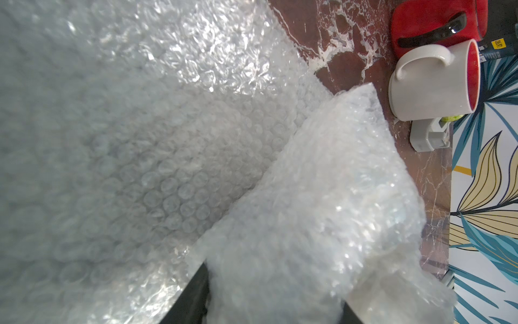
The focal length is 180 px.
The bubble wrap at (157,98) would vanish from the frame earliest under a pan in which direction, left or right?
right
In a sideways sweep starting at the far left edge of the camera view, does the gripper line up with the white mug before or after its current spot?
after
